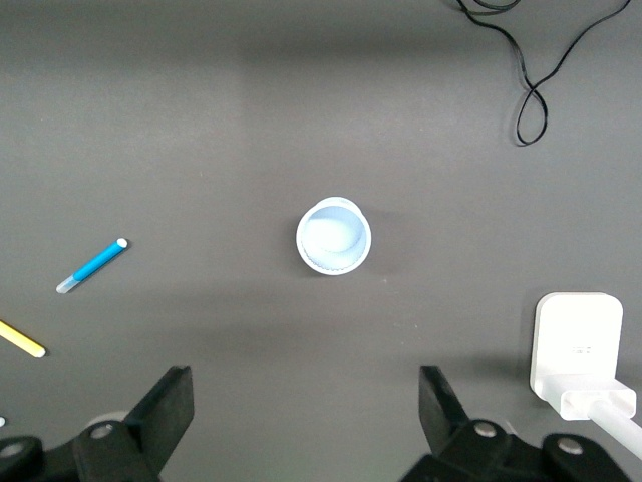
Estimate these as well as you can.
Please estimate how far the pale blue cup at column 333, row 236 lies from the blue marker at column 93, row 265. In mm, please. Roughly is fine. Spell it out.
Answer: Three hundred sixty-three millimetres.
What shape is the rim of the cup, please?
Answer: Round, like a circle
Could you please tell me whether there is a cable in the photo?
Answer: Yes, there is a cable in the photo.
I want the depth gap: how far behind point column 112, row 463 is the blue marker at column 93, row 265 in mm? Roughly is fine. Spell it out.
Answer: Four hundred ninety-one millimetres.
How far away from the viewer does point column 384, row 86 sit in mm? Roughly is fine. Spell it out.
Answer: Five hundred thirty-three millimetres.
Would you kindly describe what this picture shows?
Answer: A grey surface holds a small pale cup, a blue marker, a yellow stick-like object, a looped black cable and a white device with a white cord, with black gripper fingers at the bottom edge.
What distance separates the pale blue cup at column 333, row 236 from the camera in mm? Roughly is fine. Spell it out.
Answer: Five hundred sixty-four millimetres.
